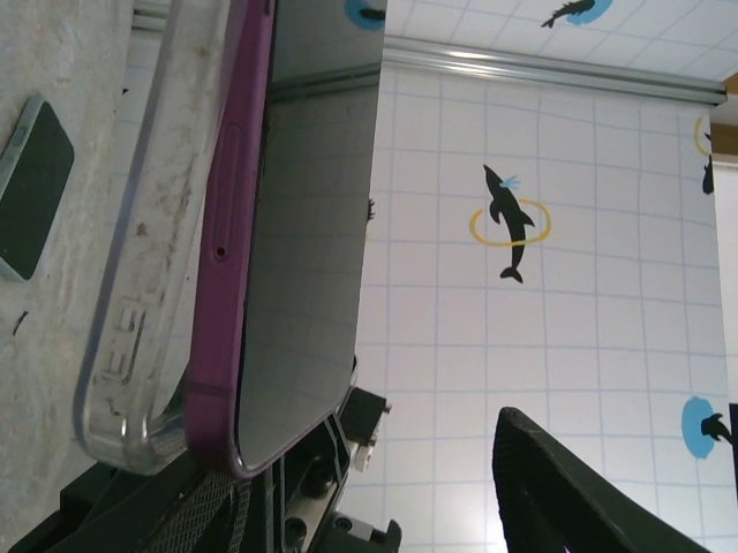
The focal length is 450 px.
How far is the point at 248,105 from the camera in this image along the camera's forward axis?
70 millimetres

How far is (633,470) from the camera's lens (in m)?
0.686

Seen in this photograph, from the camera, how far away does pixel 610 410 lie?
69.3 centimetres

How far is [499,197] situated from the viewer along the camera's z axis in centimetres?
70.9

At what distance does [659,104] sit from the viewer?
2.559 feet

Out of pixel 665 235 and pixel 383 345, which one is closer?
pixel 383 345

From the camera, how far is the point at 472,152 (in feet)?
2.335

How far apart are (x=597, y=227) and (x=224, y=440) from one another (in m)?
0.779

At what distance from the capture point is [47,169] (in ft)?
1.272

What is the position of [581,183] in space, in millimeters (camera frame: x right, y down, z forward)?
(351, -156, 736)

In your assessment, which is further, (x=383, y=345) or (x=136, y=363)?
(x=383, y=345)

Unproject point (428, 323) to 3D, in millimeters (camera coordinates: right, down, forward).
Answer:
(89, 65, 663)

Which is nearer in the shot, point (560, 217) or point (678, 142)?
point (560, 217)

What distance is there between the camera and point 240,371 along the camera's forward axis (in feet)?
0.233

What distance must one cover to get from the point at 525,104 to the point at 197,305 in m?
0.783

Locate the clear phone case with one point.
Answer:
(162, 252)
